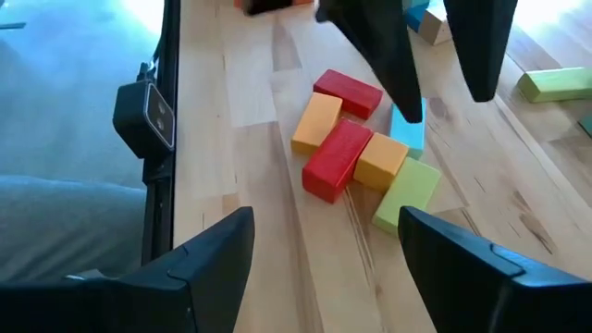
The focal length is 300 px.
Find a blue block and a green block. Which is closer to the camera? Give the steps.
Blue block: at (408, 133), depth ≈ 25.3 cm
Green block: at (410, 192), depth ≈ 22.5 cm
Comparison: 22.5 < 25.3
Closer: green block
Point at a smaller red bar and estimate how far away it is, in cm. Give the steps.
Location: (327, 171)
Edges: (313, 193), (360, 126)
Size in pixels = √((360 - 313)² + (193 - 126)²) = 82 px
Real size ≈ 6.5 cm
Distance = focal length × real size / size in pixels = 300 × 6.5 / 82 = 23.8 cm
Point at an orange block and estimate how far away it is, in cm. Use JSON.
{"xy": [321, 112], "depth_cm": 26.8}
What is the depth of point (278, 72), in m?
0.32
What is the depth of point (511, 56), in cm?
32.8
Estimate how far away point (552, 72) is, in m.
0.29
